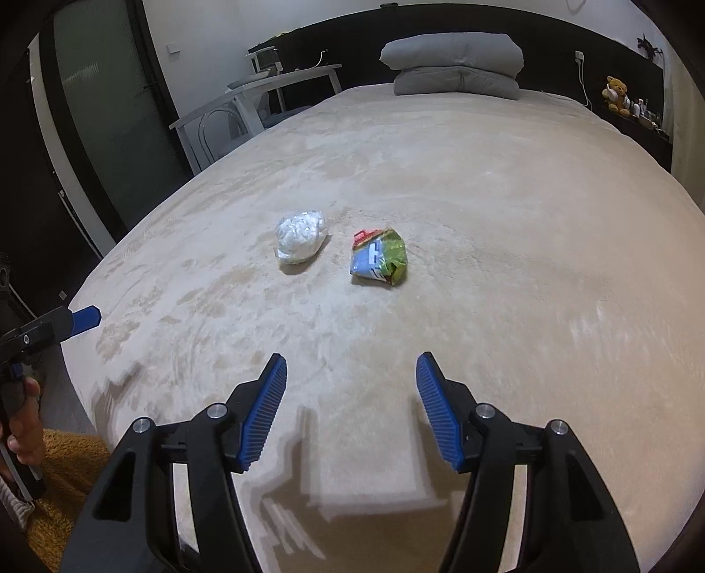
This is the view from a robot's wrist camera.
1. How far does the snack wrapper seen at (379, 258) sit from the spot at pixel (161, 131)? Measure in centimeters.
161.2 cm.
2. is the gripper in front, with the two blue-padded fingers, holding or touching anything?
no, its fingers are open and there's nothing between them.
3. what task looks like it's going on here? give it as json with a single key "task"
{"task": "picking up crumpled items from a bed"}
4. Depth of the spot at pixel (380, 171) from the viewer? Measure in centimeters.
36.0 cm.
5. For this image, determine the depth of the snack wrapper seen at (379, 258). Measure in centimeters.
22.0 cm.
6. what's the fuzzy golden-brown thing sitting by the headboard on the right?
a teddy bear
